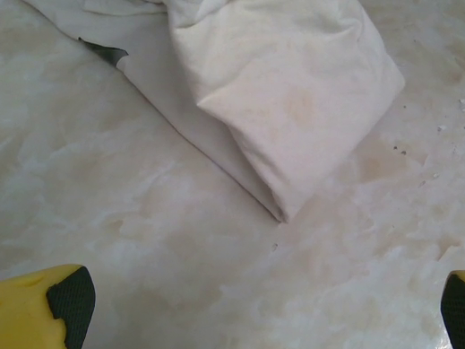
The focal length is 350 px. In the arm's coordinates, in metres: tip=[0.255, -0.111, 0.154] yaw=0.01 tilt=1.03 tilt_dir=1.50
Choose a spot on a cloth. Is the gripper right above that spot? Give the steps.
Cloth: at (269, 71)
Spot straight below the gripper: (234, 340)
Offset right in the picture: about 0.011 m
Offset up in the picture: about 0.158 m
Picture right, in the arm's axes = (cos(yaw), sin(yaw)) = (cos(0.01), sin(0.01)) = (1.000, 0.010)
Picture up, in the arm's axes = (-sin(yaw), cos(yaw)) = (-0.010, 1.000)
Move = offset right * picture right + offset up * picture up = 0.011 * (1.000, 0.010) + 0.158 * (-0.010, 1.000) = (0.009, 0.158) m
New position = tip + move = (0.255, -0.111) + (0.009, 0.158) = (0.264, 0.047) m
Distance to move = sqrt(0.009^2 + 0.158^2) = 0.158 m
Lined up (within 0.02 m)? 0.158 >= 0.02, so no
